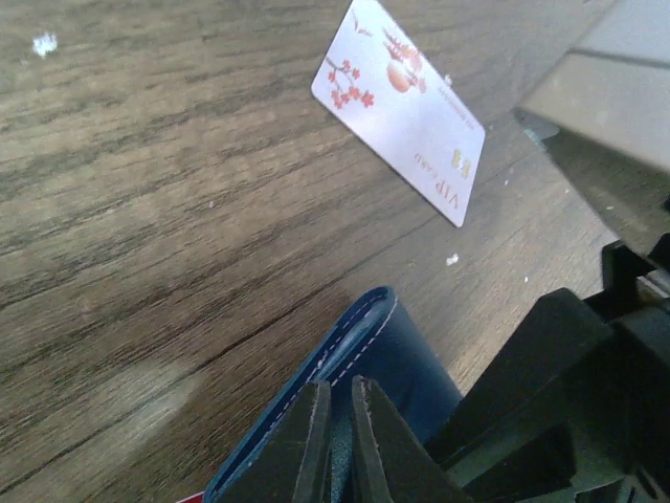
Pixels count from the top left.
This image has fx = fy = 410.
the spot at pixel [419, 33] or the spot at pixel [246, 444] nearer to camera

the spot at pixel [246, 444]

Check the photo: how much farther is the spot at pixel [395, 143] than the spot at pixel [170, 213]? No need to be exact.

about 5 centimetres

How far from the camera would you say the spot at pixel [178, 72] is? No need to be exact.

about 10 centimetres

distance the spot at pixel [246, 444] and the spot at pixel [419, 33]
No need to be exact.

about 16 centimetres

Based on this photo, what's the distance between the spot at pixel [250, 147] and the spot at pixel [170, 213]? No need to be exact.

about 3 centimetres

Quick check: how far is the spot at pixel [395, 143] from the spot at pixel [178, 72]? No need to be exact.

about 8 centimetres

